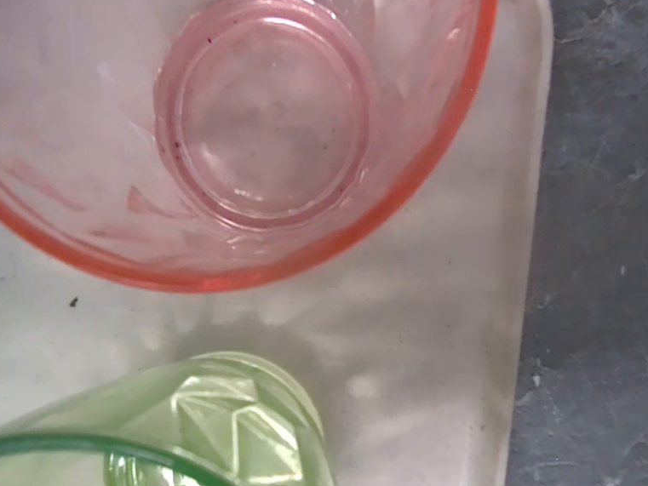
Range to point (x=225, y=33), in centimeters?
17.4 cm

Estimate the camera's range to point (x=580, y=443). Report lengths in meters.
0.172 m

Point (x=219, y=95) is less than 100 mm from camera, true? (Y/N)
N

